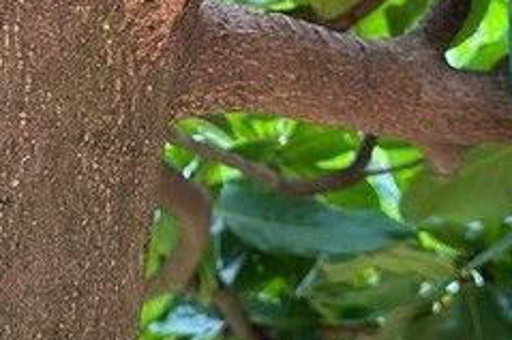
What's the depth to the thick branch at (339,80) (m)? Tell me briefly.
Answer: Looks like 1.31 m.
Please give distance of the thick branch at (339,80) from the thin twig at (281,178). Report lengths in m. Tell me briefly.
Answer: Roughly 0.50 m in a straight line.
